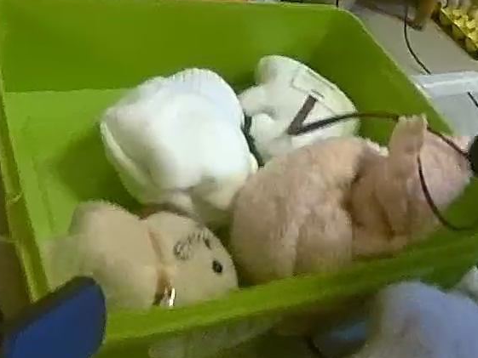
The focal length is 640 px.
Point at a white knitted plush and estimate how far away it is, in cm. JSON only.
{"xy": [176, 144], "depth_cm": 28.8}
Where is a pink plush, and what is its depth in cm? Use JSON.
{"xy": [328, 205], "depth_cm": 28.6}
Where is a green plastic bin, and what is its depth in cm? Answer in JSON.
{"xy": [63, 55], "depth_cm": 34.8}
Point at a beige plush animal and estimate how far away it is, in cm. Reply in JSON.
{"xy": [162, 258], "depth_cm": 24.5}
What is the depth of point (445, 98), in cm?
53.4
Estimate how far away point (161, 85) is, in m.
0.315
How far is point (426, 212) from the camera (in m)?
0.290
